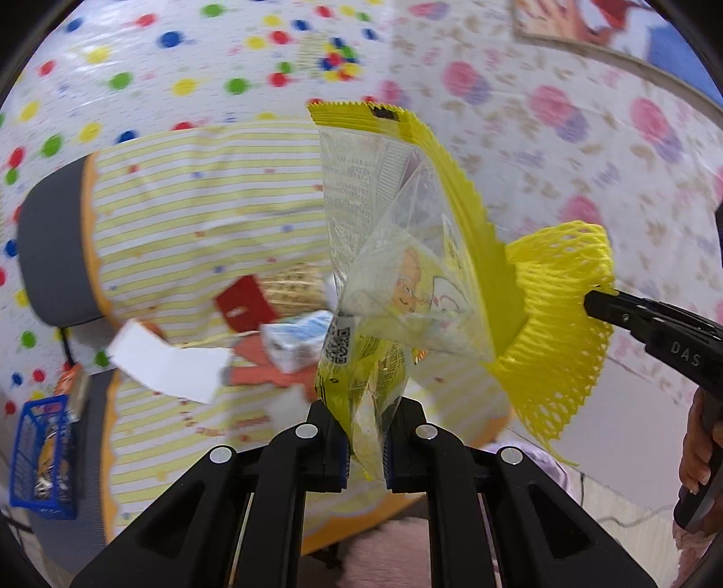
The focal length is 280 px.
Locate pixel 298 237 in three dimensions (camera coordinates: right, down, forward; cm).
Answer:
(-11.7, -12.6, 47.6)

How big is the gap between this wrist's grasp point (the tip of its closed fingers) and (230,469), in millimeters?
82

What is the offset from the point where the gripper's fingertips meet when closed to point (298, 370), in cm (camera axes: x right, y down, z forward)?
(-8.0, 4.0, 19.7)

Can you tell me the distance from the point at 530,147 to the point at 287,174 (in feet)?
1.77

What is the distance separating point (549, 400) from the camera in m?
0.18

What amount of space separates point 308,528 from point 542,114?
825 mm

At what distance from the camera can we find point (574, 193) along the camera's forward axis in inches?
17.67

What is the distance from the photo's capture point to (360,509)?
0.723 ft

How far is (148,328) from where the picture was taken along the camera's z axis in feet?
1.15

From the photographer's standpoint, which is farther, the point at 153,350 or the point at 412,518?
the point at 153,350

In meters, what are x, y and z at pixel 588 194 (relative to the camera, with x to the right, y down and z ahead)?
(0.493, -0.250, 0.425)

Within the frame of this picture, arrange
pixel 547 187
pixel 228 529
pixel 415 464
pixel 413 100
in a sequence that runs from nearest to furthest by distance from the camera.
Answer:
pixel 228 529, pixel 415 464, pixel 547 187, pixel 413 100

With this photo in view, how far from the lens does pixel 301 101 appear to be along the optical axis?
21.13 inches

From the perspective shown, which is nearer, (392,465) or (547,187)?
(392,465)

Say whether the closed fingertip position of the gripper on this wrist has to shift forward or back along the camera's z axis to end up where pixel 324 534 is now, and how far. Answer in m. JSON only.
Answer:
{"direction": "forward", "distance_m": 0.065}

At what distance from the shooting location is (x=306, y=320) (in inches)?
15.38

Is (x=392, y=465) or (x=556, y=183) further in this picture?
(x=556, y=183)

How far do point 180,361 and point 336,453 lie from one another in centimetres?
36.7

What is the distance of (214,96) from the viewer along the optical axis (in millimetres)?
392

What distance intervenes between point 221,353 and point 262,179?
28.2 cm

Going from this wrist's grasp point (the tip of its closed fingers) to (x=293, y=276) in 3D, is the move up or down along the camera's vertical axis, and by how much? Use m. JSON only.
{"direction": "up", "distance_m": 0.087}

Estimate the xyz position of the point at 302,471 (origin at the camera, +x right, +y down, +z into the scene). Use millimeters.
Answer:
(-16, 43, 63)

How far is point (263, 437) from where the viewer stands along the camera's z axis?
0.25m

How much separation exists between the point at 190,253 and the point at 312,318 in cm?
21.9

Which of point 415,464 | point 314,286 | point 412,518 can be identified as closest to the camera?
point 415,464

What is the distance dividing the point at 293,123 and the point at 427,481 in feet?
1.80

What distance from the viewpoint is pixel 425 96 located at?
23.84 inches
